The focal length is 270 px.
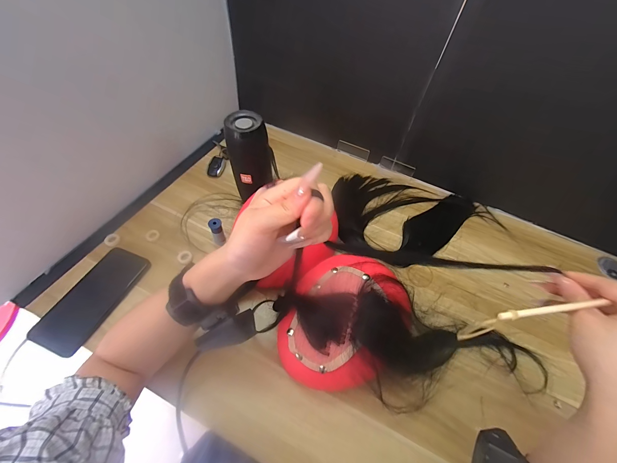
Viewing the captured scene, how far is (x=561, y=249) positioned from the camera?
55.7 centimetres

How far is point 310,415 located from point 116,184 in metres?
0.492

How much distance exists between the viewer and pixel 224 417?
14.37 inches

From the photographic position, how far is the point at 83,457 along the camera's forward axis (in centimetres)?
20.6

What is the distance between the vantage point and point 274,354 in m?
0.391

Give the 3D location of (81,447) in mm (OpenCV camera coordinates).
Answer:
(-178, 169, 207)

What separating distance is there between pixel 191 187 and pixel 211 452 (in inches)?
20.45

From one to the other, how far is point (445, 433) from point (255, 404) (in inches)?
10.00

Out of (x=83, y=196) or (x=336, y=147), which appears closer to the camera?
(x=83, y=196)

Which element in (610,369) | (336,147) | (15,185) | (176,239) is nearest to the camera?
(610,369)

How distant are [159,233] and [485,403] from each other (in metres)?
0.588

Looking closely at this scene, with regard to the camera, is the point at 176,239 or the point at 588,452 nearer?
the point at 588,452

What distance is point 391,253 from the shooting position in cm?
50.1

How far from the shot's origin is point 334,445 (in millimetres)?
360

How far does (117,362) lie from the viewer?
1.033ft

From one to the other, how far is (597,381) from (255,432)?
14.93 inches

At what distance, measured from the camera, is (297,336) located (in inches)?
12.52

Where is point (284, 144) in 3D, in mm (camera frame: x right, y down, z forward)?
(-57, -208, 632)

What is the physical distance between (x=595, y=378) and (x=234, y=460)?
21.16 inches

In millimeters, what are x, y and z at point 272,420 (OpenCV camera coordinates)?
(-51, 268, 375)

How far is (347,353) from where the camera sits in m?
0.297

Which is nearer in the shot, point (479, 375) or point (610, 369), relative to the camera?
point (610, 369)

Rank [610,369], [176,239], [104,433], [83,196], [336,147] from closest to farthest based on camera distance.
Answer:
[610,369] < [104,433] < [83,196] < [176,239] < [336,147]
